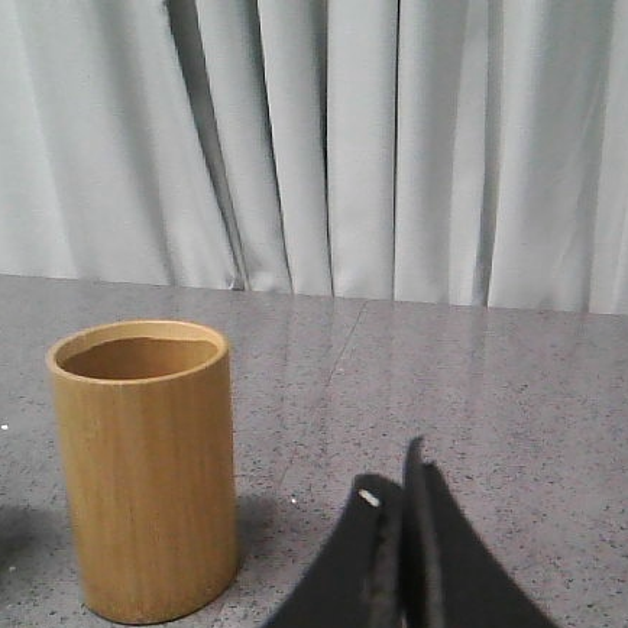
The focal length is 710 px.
Length of the bamboo cup @ (141,387)?
0.150 metres

